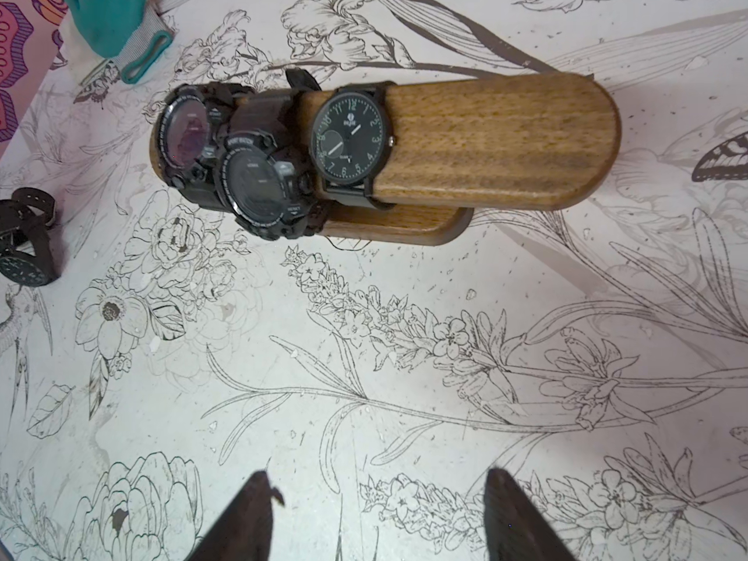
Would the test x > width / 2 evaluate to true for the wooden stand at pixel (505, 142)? Yes.
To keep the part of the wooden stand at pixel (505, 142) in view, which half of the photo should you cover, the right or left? Left.
